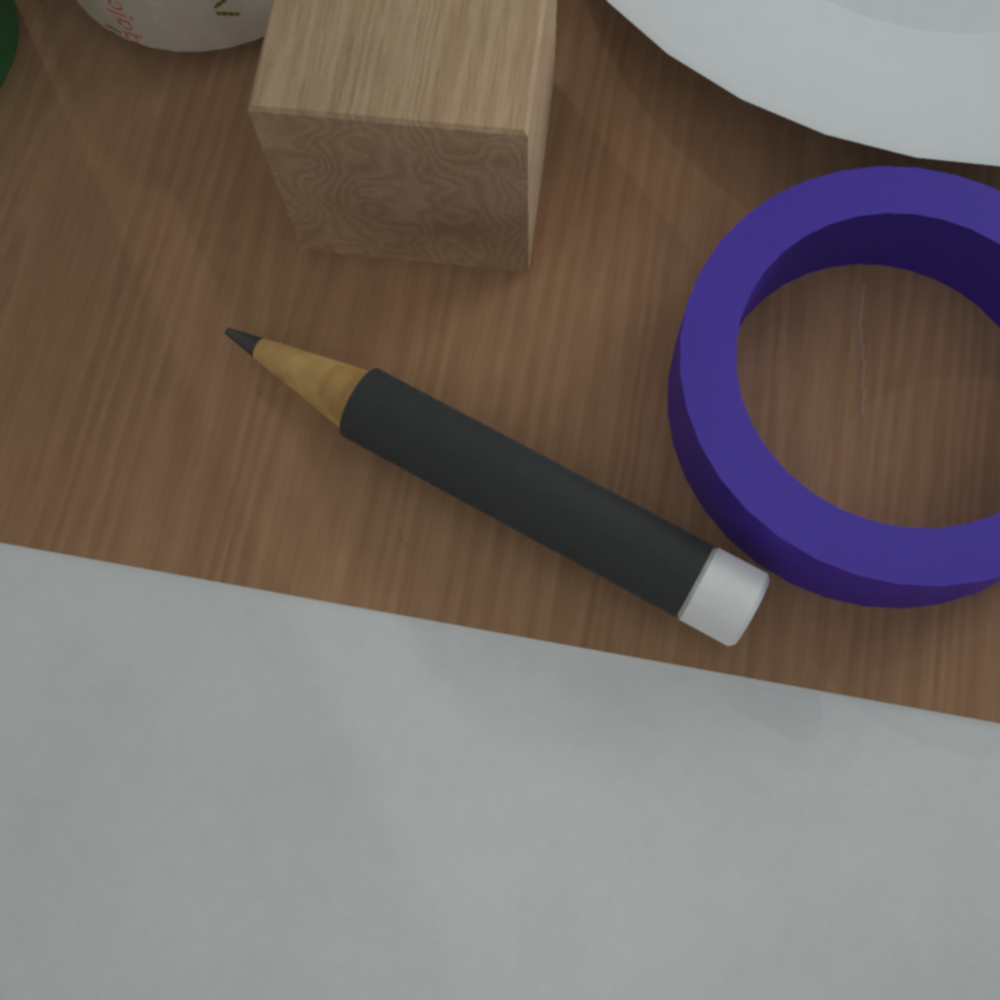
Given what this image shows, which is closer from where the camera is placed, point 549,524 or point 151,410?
point 549,524

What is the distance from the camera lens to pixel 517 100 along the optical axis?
0.736 ft

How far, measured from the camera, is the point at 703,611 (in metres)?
0.236

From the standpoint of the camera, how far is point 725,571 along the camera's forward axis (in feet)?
0.775

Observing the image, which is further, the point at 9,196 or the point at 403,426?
the point at 9,196

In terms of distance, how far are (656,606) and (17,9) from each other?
243mm

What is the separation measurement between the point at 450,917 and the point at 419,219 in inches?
6.25

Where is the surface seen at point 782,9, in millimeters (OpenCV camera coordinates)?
(75, -130, 290)

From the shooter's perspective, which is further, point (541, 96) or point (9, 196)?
point (9, 196)

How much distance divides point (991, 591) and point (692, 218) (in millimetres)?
117

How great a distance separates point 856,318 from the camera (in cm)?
27.2

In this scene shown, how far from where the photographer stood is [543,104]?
0.261 meters

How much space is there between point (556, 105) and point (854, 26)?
8.2 centimetres

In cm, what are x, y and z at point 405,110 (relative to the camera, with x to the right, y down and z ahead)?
(-1.9, -8.0, 22.5)

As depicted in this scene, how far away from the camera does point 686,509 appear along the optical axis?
0.259 m

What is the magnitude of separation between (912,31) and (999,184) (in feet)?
0.158

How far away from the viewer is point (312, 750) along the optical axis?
0.806 feet

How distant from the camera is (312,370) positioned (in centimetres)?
25.6

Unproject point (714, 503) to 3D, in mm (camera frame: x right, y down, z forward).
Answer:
(49, 1, 249)

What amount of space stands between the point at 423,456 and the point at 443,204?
5.9cm

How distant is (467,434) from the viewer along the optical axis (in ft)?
0.810
